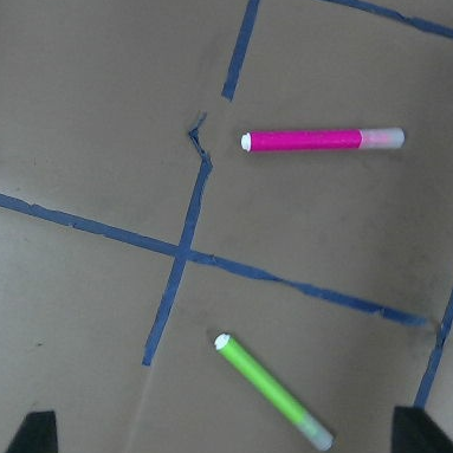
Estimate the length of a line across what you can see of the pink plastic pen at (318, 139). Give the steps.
Physical span ≈ 13.7 cm
Edge pixels: (241, 142), (403, 137)
Span in the image = √((403 - 241)² + (142 - 137)²) = 162 px
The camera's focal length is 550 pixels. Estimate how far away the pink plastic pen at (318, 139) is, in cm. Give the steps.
Distance from the camera = focal length · physical span / span in the image = 550 · 13.7 / 162 = 46.5 cm
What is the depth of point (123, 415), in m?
0.47
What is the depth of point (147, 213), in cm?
46.3
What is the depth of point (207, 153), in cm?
46.2
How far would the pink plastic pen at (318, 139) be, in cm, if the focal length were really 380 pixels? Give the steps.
Distance from the camera = focal length · physical span / span in the image = 380 · 13.7 / 162 = 32.1 cm
